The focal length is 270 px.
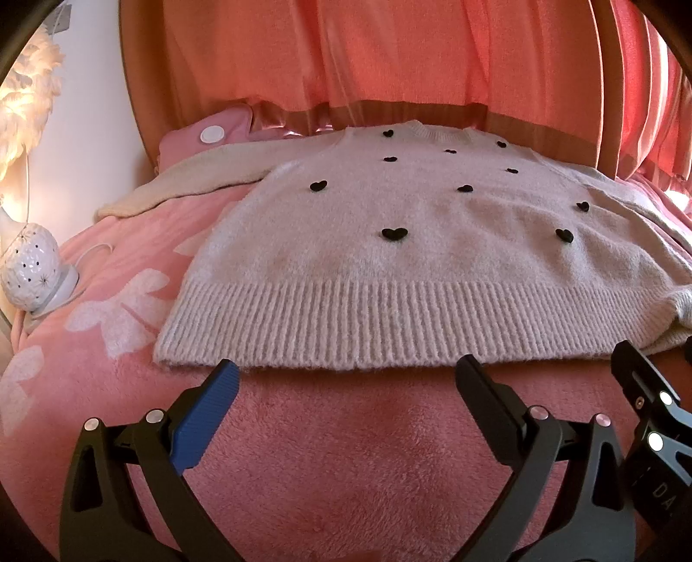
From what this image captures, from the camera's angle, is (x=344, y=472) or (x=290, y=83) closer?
(x=344, y=472)

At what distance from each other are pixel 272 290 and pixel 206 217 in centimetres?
21.5

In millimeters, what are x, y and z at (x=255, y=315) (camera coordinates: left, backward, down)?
(53, -149, 18)

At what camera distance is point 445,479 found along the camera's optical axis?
85 mm

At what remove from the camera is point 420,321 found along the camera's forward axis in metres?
0.136

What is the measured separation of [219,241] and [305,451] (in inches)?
7.30

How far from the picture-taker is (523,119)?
0.363m

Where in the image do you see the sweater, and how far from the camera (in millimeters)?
(411, 242), 189 millimeters

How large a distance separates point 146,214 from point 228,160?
7.13 inches

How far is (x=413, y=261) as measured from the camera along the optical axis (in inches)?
6.79

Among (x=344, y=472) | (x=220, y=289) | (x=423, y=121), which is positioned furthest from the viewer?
(x=423, y=121)

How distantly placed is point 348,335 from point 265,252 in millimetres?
102

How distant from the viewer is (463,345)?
0.122 meters

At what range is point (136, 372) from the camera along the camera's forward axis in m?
0.134

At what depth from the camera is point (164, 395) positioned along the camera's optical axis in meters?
0.122

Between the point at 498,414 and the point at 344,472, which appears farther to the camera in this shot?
the point at 344,472

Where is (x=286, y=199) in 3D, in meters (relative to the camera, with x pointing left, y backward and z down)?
(0.065, -0.272, -0.091)

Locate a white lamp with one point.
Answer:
(30, 268)

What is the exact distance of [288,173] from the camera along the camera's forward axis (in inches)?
13.74

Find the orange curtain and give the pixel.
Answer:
(389, 52)
